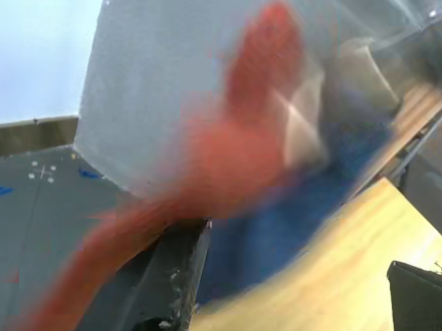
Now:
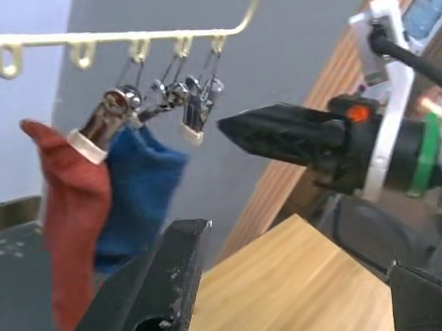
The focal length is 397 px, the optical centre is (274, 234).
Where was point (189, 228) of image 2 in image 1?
on the gripper
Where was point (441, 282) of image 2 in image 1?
on the gripper
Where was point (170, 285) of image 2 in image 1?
on the gripper
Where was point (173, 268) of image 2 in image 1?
on the gripper
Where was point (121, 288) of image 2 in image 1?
on the gripper
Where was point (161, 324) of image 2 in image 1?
on the gripper
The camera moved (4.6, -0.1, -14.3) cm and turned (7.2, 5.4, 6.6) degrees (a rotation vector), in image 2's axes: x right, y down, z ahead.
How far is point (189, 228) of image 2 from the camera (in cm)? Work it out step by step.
Match in image 1: it moves with the camera, so can't triangulate
Depth: about 8.4 cm
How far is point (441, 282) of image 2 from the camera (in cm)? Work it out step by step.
Match in image 1: it moves with the camera, so can't triangulate
Depth: about 8.2 cm
